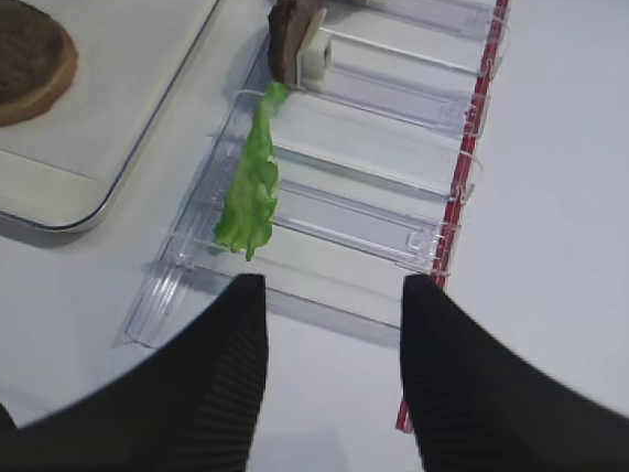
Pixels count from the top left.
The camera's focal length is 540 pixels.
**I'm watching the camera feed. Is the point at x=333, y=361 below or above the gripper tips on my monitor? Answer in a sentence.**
The point at x=333, y=361 appears below the gripper tips in the image.

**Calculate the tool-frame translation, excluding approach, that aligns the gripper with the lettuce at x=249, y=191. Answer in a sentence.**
To center the lettuce at x=249, y=191 on the tool axis, the gripper moves 1.9 in left and 1.7 in down.

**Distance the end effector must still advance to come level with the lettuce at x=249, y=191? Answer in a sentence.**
Along where the gripper points, the separation between its tips and the lettuce at x=249, y=191 is 7.0 in.

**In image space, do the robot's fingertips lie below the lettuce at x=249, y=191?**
Yes.

